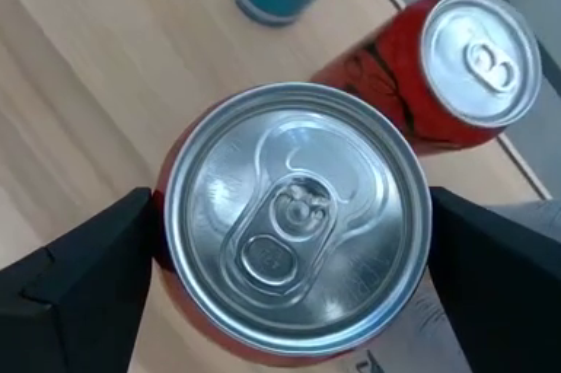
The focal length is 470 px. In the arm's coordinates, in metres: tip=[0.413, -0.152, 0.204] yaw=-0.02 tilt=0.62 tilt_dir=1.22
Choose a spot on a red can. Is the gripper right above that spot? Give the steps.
Red can: at (296, 226)
Where the gripper would land: (294, 205)
Gap right in the image: about -0.004 m
Gap up in the image: about -0.005 m
Image right, in the arm's axes = (cos(yaw), sin(yaw)) = (cos(-0.02), sin(-0.02)) = (1.000, -0.020)
Image up, in the arm's axes = (-sin(yaw), cos(yaw)) = (0.020, 1.000)
Move = gap right * image right + gap up * image up = -0.004 * (1.000, -0.020) + (-0.005) * (0.020, 1.000) = (-0.004, -0.005) m
New position = tip + move = (0.413, -0.152) + (-0.004, -0.005) = (0.409, -0.157) m
Length of the move = sqrt((-0.004)^2 + (-0.005)^2) = 0.006 m
Lined up (within 0.02 m)? 0.006 < 0.02, so yes
